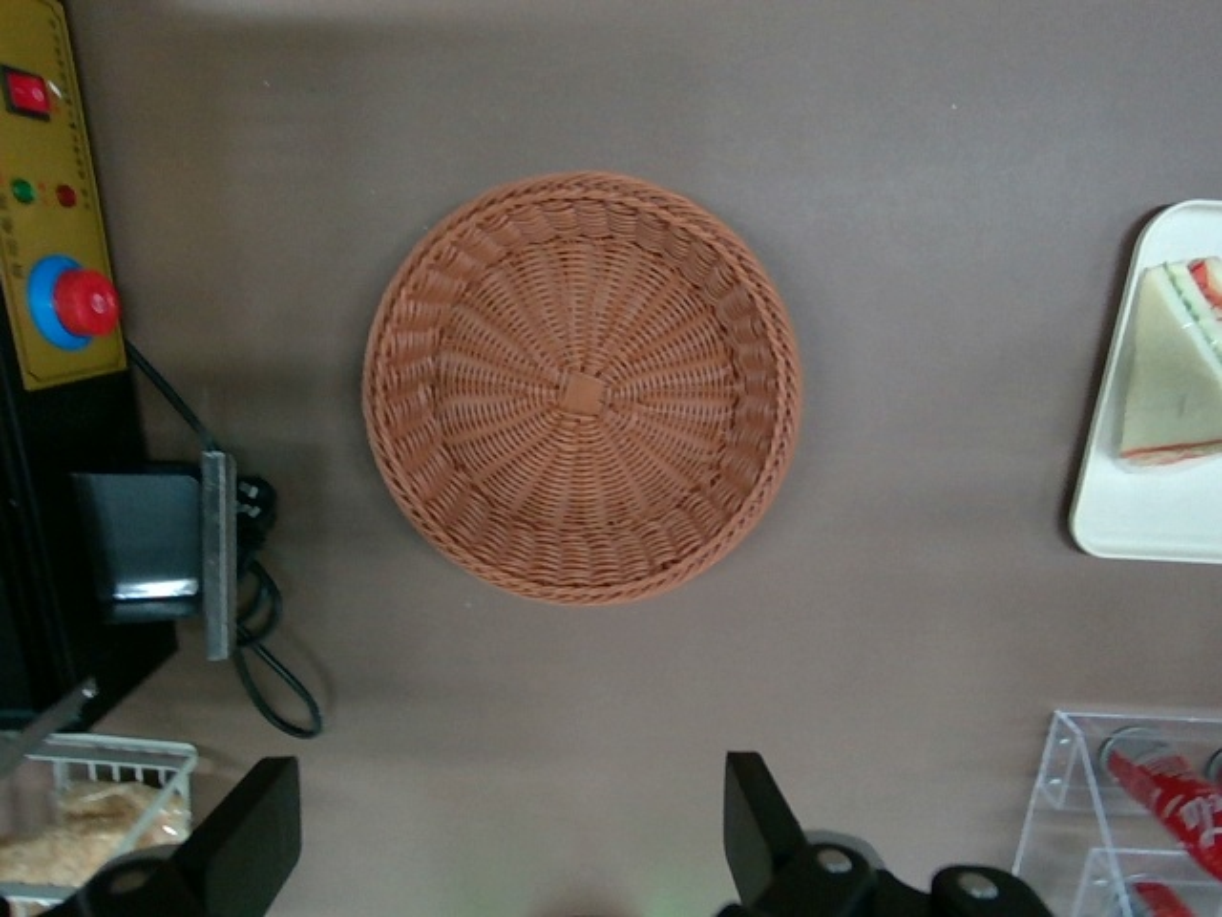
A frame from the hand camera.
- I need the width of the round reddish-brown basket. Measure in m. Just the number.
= 0.290
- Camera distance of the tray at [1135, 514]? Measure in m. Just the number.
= 0.571
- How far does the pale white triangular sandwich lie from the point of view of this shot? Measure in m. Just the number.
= 0.526
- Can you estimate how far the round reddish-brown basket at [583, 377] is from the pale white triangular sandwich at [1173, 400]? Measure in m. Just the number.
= 0.422
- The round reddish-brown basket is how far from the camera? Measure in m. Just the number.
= 0.529
